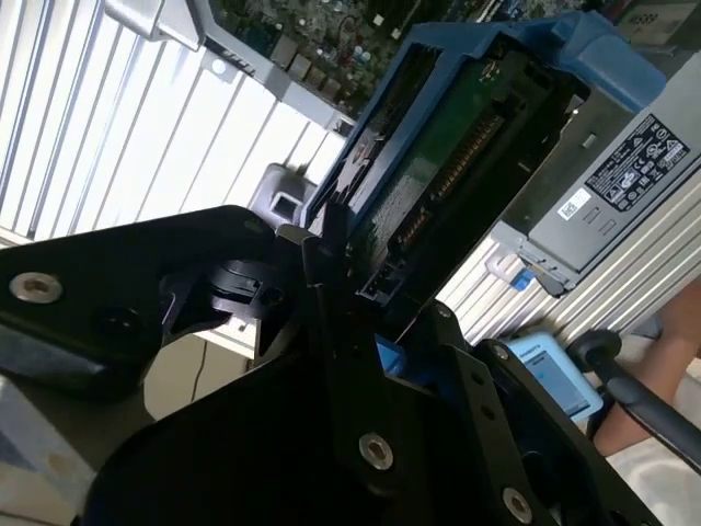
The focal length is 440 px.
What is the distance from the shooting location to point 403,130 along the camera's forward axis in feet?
0.475

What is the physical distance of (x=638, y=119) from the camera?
1.045ft

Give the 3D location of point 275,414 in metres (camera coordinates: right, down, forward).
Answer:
(-0.012, 0.026, 0.074)

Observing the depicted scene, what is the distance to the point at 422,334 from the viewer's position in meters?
0.121

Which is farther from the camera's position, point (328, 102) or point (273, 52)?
point (273, 52)

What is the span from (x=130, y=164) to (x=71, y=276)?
473 millimetres

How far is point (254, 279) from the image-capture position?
10.6 centimetres

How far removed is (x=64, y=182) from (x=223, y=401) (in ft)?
1.762

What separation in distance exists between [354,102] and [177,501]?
420 mm

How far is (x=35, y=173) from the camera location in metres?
0.491

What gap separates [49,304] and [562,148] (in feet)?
1.310

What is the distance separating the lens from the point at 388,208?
133mm

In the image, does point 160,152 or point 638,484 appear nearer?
point 160,152

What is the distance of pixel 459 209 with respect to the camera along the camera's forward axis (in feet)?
0.368

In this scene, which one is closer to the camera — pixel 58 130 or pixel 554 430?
pixel 554 430

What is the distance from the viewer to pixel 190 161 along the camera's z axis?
485 mm

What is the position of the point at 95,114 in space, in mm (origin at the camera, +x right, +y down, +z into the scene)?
(-269, -156, 457)
